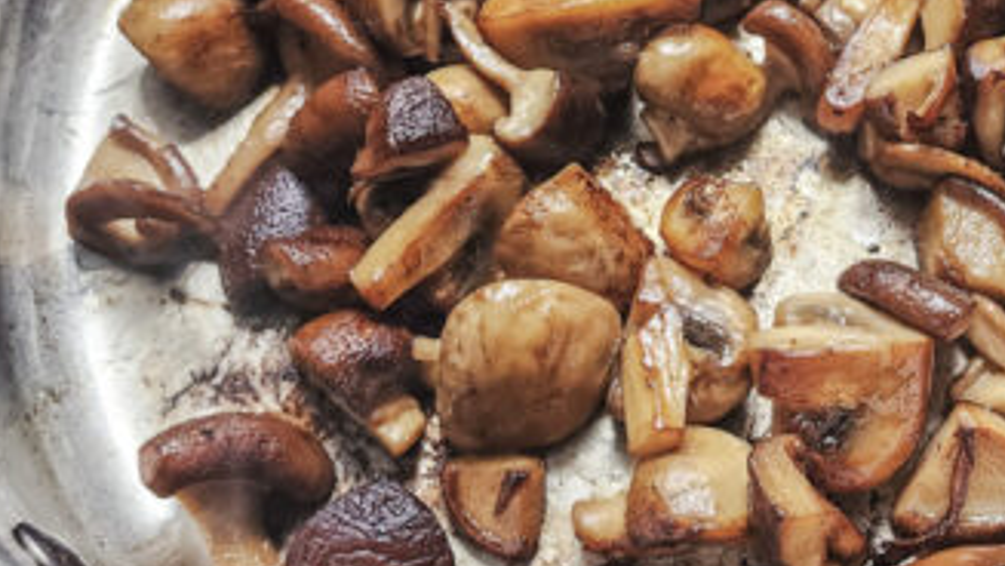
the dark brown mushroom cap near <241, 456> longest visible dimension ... 2.7 centimetres.
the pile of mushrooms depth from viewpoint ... 35.4 centimetres.
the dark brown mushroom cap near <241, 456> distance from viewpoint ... 32.5 centimetres.
